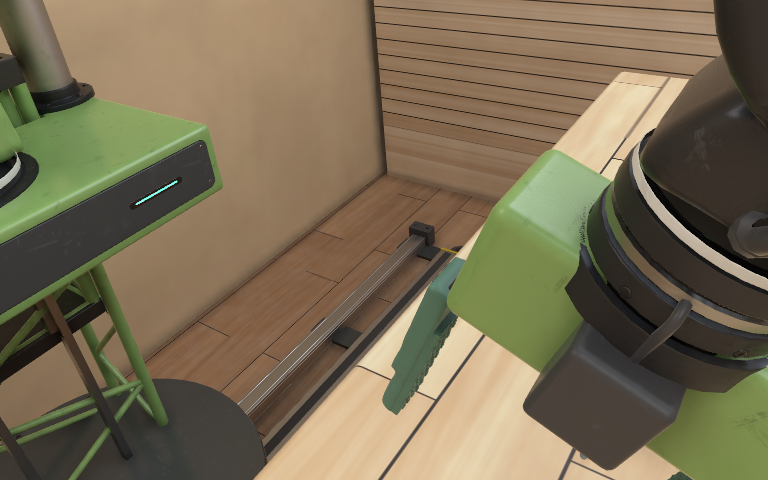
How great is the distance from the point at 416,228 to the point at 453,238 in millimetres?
131

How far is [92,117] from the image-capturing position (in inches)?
27.05

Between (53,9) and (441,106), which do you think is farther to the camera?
(441,106)

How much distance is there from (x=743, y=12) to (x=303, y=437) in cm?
34.6

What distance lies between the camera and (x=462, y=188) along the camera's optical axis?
80.92 inches

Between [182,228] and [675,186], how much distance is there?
148.9 cm

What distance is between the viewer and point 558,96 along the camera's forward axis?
5.561ft

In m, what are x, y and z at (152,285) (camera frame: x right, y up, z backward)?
(-0.570, -0.112, -1.478)

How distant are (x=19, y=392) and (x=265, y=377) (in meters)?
0.507

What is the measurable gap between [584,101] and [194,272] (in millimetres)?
1157

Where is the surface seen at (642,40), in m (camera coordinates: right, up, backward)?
(0.646, 0.498, -1.498)

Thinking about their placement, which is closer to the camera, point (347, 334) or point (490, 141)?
point (347, 334)

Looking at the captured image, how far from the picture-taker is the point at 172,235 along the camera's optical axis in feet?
4.884

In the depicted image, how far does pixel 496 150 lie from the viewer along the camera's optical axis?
1901 mm

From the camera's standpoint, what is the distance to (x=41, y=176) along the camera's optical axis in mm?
570

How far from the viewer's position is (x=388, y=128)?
82.76 inches

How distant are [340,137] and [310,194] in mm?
218

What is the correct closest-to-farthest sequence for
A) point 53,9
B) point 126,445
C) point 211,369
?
point 126,445 < point 53,9 < point 211,369

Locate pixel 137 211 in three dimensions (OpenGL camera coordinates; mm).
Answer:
(-246, 28, -597)

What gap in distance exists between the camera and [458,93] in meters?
1.872

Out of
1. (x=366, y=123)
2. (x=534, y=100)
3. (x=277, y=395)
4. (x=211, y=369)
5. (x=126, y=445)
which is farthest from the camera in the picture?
(x=366, y=123)

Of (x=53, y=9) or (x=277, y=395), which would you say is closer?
(x=53, y=9)

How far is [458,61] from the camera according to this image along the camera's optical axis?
1.814m
